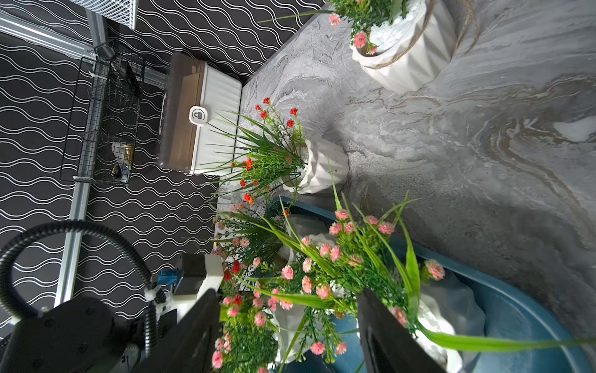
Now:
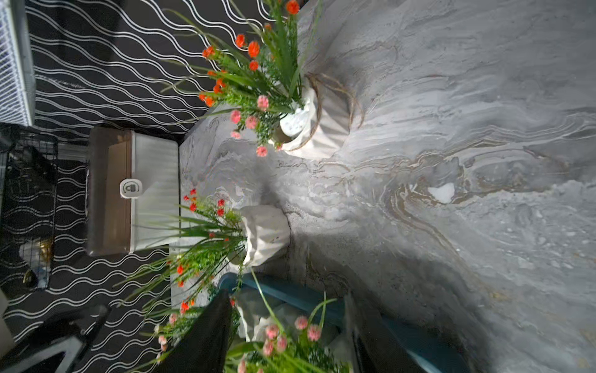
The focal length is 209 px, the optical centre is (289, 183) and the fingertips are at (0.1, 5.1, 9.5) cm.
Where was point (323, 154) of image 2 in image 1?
[412, 83]
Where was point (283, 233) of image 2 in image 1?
[342, 169]
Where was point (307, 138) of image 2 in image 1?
[404, 50]
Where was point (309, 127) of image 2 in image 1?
[411, 33]
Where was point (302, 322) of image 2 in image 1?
[372, 220]
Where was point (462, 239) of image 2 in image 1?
[592, 186]
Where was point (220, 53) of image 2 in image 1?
out of view
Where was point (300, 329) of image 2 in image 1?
[370, 224]
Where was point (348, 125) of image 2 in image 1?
[452, 50]
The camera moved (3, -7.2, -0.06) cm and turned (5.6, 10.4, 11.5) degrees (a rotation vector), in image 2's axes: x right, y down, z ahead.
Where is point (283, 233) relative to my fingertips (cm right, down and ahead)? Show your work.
Match in image 1: (342, 169)
Lens distortion: small, but non-square pixels can throw off triangulation
Estimated depth ≈ 33.0 cm
Right of the camera ≈ -1.0 cm
Down from the camera ≈ 7.5 cm
From the fingertips = (right, down, depth) − fingertips = (-1.0, 7.5, 33.0) − (0.1, 5.1, 9.5) = (-1.1, 2.4, 23.5) cm
If I closed now, would that point be between the fingertips? no
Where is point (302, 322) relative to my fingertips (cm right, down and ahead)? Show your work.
Match in image 1: (372, 220)
Lens distortion: small
Corrected for the turn = (372, 220) rotated by (-5.6, -10.4, -11.5) degrees = (339, 226)
Disparity in y = 226 − 322 = -96 px
Pixels from centre = 226 − 183 = 43 px
Depth = (focal length × move down − pixels from centre × move ahead) ÷ disparity = (209 × (-7.2) − 43 × (-0.06)) ÷ (-96) = (-1504.8 − (-2.58)) ÷ (-96) = -1502.22 ÷ (-96) = 15.6 cm
Right of the camera ≈ 1.0 cm
Down from the camera ≈ 9.7 cm
From the fingertips = (right, down, depth) − fingertips = (1.0, 9.7, 15.6) − (0.1, 5.1, 9.5) = (0.9, 4.6, 6.1) cm
If I closed now, would that point be between the fingertips? no
